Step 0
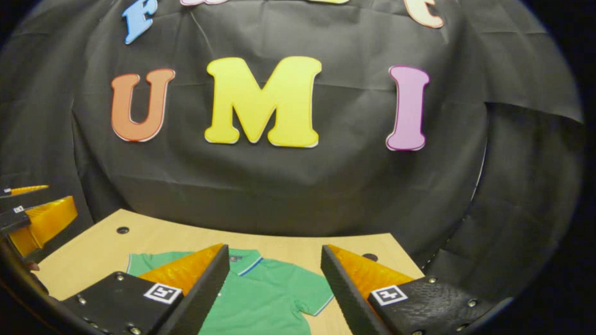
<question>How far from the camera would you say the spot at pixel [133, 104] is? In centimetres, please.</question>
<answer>The depth is 53.5 centimetres.</answer>
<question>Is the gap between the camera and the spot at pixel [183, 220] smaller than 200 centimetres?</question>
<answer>yes</answer>
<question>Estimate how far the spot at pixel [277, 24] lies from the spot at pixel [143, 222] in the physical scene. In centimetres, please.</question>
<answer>95.4 centimetres</answer>
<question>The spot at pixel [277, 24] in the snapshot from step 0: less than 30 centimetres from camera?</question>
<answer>no</answer>
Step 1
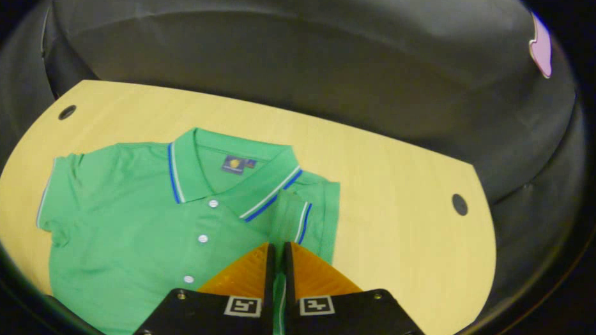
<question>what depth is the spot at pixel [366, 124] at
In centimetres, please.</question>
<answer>Depth: 38.0 centimetres.</answer>
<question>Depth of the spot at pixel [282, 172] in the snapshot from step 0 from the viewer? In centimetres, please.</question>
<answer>Close to 62.3 centimetres.</answer>
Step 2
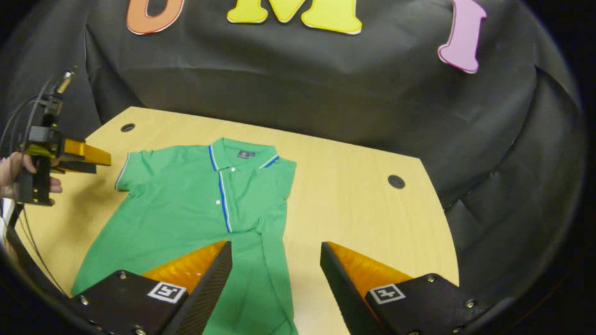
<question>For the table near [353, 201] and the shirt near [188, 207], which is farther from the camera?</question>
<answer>Looks like the table.</answer>
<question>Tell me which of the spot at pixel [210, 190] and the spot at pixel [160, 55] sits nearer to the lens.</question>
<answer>Closer: the spot at pixel [210, 190]</answer>
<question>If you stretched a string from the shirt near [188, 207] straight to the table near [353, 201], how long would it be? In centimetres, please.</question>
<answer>Around 34.2 centimetres, point to point.</answer>
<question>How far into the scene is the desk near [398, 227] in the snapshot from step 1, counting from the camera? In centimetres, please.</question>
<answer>Roughly 24.7 centimetres from the viewpoint.</answer>
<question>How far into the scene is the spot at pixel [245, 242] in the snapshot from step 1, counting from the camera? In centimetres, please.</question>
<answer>The depth is 18.7 centimetres.</answer>
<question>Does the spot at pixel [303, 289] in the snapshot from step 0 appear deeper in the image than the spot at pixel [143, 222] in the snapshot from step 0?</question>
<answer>no</answer>
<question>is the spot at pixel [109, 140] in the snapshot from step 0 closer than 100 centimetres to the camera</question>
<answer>yes</answer>
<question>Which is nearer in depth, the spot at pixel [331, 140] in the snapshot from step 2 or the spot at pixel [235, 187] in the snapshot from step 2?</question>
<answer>The spot at pixel [235, 187] in the snapshot from step 2 is closer.</answer>
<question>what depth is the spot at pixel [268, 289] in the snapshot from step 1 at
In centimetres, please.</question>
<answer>Maybe 8.4 centimetres.</answer>
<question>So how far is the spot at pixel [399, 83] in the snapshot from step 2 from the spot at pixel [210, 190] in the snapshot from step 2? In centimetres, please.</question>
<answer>Around 55.0 centimetres.</answer>
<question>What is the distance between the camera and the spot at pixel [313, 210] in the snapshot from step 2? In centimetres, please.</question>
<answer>Roughly 39.8 centimetres from the viewpoint.</answer>
